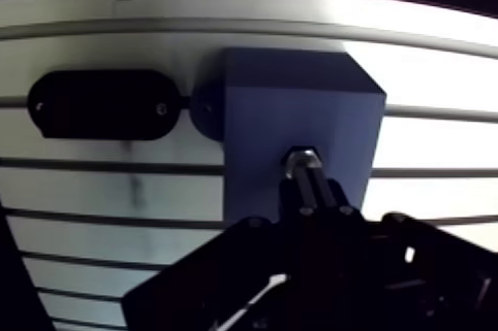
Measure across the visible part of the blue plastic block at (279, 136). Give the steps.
True size ≈ 7.4 cm
Endpoints: (223, 135), (377, 138)
Size in the image = sqrt((377 - 223)^2 + (138 - 135)^2) = 154 px
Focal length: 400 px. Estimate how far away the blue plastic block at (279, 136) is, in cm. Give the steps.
Distance = focal length * true size / size in the image = 400 * 7.4 / 154 = 19.2 cm
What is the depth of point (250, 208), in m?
0.201
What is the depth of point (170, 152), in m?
0.267
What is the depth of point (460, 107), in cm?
25.0
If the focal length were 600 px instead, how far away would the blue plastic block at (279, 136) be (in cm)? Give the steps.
Distance = focal length * true size / size in the image = 600 * 7.4 / 154 = 28.8 cm
